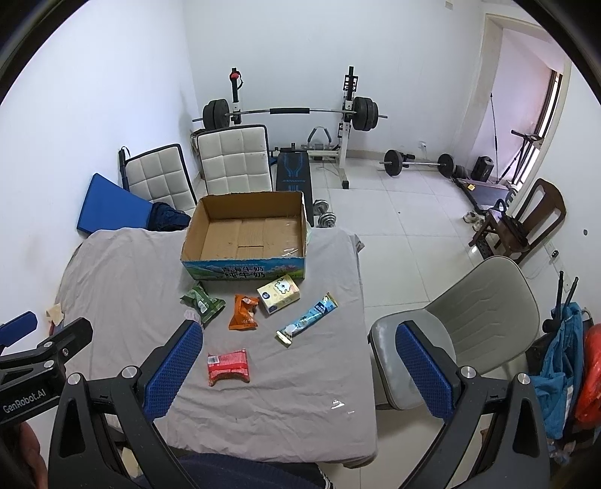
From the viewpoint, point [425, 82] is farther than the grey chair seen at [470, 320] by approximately 91.0 centimeters.
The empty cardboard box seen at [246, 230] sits 75.3 centimeters from the camera.
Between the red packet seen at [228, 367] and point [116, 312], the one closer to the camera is the red packet seen at [228, 367].
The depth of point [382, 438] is 85.6 centimeters.
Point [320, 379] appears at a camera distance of 48.1 centimeters.
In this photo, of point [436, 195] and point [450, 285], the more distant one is point [436, 195].
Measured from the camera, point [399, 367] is 72.6 centimeters away.
